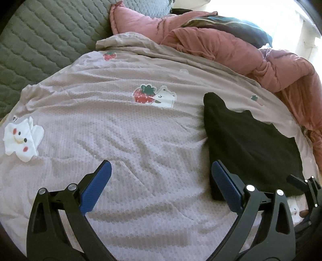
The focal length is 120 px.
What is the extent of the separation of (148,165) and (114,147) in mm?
56

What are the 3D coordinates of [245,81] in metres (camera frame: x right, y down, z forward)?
(0.381, -0.211, 0.433)

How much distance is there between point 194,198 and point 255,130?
249 mm

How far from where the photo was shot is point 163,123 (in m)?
0.216

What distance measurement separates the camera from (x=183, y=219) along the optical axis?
11.1 cm

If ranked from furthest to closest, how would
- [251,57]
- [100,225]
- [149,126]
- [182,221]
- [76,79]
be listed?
[251,57]
[76,79]
[149,126]
[182,221]
[100,225]

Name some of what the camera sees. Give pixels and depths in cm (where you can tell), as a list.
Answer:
- bed sheet (121, 140): 17.7 cm
- padded headboard (40, 40)
- bunched quilt (231, 50): 39.1 cm

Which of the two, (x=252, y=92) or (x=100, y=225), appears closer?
(x=100, y=225)

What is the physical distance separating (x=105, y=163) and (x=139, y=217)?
69mm

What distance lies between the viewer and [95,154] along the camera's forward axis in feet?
0.502

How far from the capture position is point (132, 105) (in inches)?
8.93

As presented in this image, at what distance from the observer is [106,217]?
0.096 metres

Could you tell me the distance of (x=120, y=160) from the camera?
15.5 centimetres

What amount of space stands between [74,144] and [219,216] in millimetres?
232

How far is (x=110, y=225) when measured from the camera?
0.089 m

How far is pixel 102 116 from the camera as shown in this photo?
0.200m

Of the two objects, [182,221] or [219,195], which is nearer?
[182,221]

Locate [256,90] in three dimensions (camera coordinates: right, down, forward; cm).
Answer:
(44.0, -17.3, 42.4)
